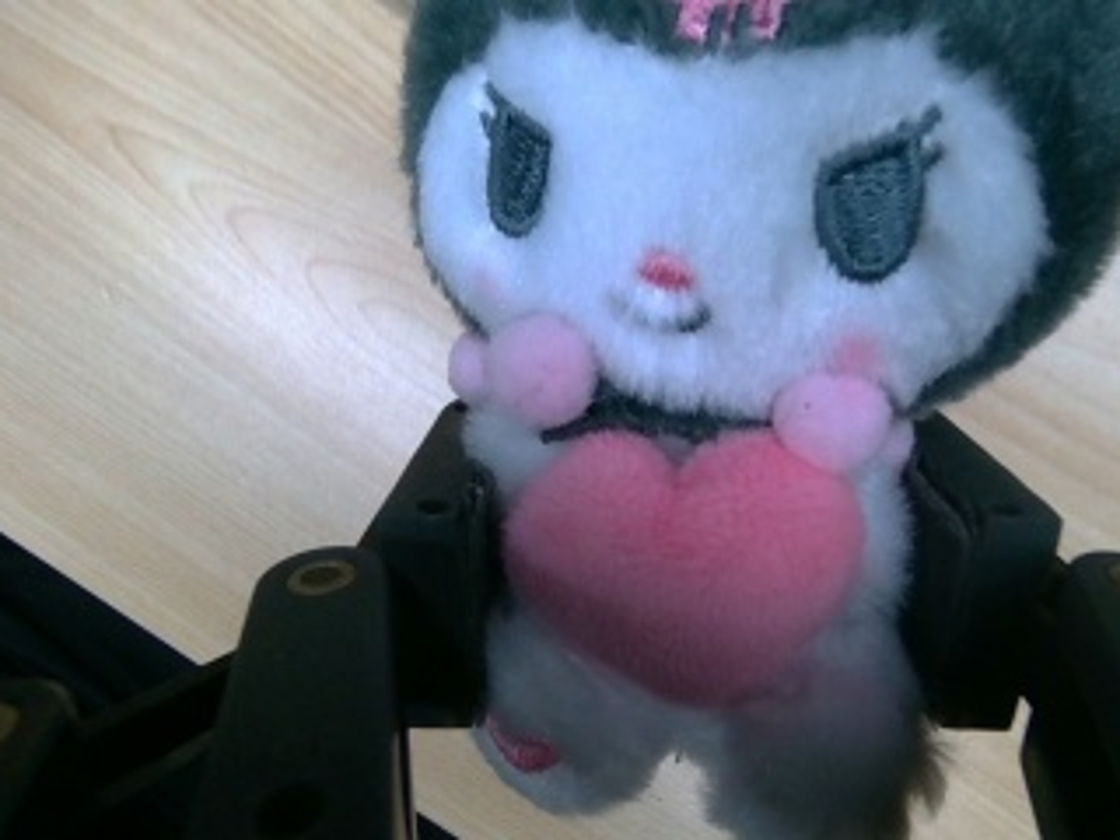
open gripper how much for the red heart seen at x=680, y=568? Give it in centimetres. 3.1
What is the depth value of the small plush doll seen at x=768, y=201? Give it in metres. 0.066
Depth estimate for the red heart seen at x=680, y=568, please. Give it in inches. 2.8
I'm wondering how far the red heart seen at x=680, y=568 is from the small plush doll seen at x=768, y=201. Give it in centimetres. 3.4
